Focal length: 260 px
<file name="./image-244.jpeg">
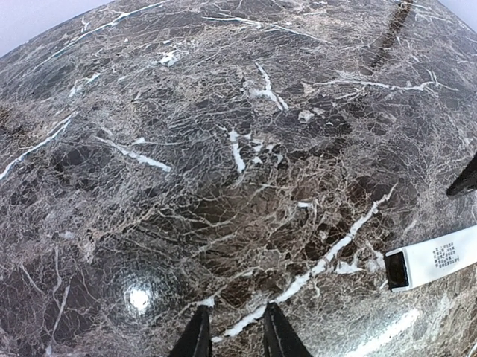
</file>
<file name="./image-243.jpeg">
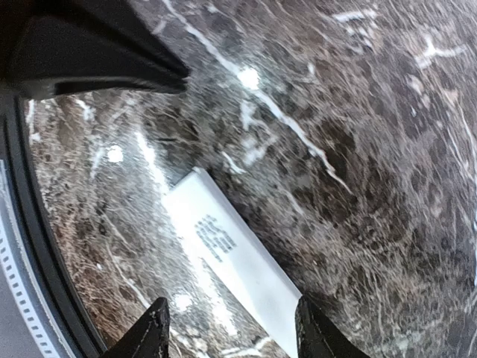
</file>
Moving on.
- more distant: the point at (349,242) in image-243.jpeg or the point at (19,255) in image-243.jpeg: the point at (19,255) in image-243.jpeg
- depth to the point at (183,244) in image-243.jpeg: 17.4 centimetres
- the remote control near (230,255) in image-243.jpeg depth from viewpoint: 14.1 centimetres
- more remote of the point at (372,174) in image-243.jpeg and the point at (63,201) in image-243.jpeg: the point at (63,201) in image-243.jpeg
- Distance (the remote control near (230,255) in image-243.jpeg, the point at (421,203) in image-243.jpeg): 13.7 centimetres
